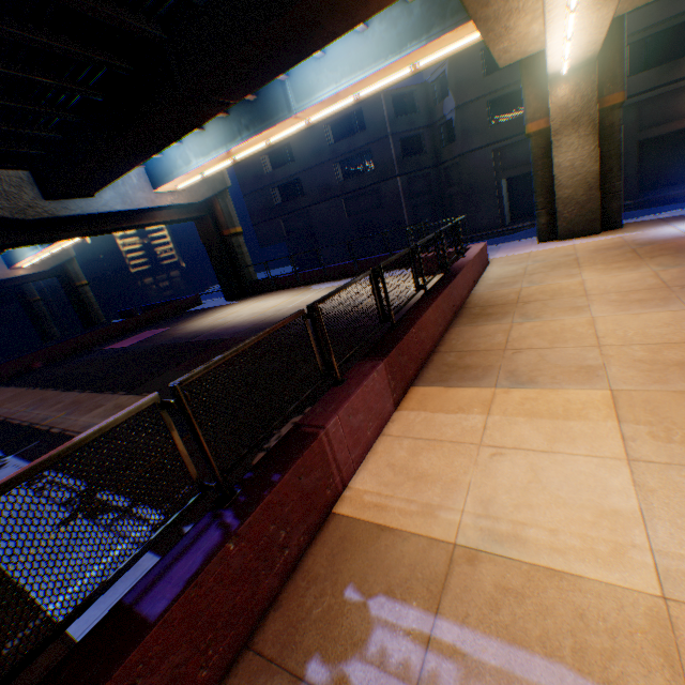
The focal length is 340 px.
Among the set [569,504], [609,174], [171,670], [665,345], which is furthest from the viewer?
[609,174]

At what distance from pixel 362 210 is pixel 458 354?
2640cm

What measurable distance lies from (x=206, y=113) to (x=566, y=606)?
565 inches

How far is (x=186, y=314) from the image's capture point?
26203 mm

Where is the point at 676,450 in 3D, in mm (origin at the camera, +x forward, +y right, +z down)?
(3672, 3586, 1153)

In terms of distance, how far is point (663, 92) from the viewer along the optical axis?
19.2 metres

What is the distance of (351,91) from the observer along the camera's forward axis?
13.0 metres

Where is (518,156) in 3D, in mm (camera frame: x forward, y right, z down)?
(23969, 12321, -12996)

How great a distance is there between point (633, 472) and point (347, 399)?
320cm

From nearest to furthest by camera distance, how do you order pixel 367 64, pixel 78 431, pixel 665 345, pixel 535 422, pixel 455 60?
pixel 535 422
pixel 665 345
pixel 78 431
pixel 367 64
pixel 455 60

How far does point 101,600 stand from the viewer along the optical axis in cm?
383

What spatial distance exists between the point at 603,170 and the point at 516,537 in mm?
16130

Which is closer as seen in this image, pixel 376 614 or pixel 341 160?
pixel 376 614

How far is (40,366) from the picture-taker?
2069cm

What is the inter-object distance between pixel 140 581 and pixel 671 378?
666cm

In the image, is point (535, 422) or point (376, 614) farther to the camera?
point (535, 422)

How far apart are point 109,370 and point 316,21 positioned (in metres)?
14.5

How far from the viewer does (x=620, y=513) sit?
320 centimetres

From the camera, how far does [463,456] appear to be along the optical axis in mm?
4418

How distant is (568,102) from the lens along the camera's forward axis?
1305cm

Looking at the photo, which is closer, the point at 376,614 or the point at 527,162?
the point at 376,614

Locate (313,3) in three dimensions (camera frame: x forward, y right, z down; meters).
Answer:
(7.38, -0.63, -7.30)

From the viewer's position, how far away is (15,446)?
9.12m
